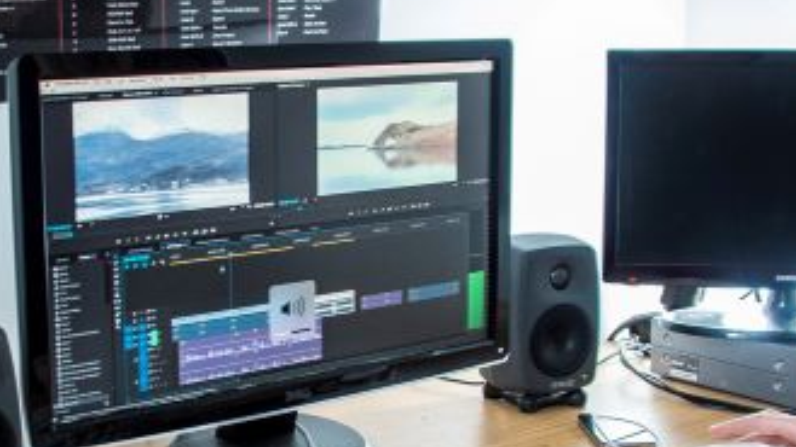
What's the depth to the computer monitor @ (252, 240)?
96.5 in from the camera.
